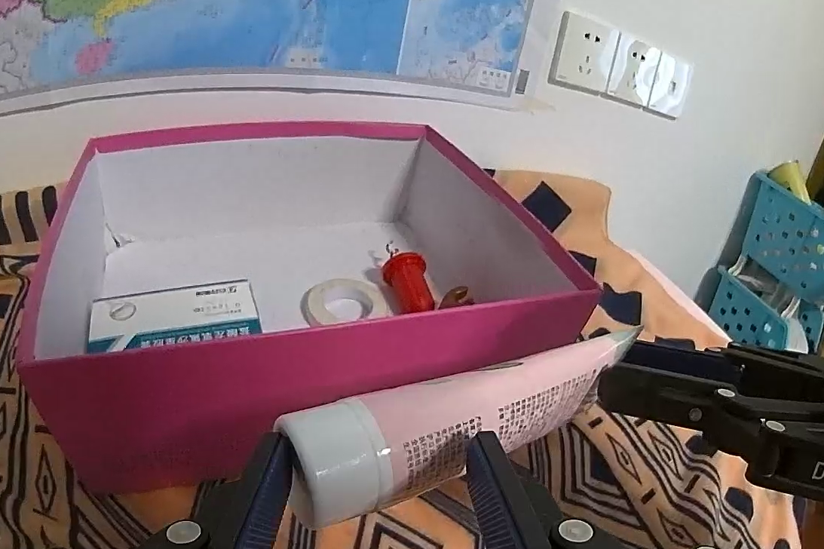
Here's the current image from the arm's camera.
[request] need width of the white cap at <339, 445>
1) 5 mm
2) 22 mm
3) 10 mm
[reply] 2
[request] What's the camera's distance to the white cap at <339, 445>?
1) 109 mm
2) 179 mm
[reply] 1
